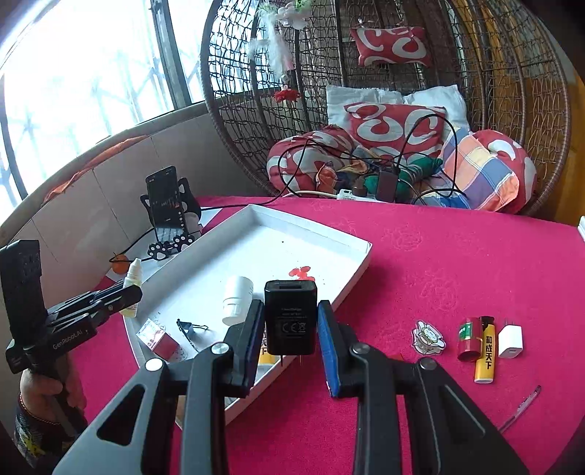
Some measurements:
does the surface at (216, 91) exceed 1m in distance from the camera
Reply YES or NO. NO
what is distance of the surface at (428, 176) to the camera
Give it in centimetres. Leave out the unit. 54.0
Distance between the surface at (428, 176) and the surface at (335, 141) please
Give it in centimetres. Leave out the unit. 29.5
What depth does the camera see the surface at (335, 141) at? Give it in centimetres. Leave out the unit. 60.9
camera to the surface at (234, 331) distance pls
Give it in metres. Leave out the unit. 0.091
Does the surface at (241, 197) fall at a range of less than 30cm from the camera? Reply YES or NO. NO
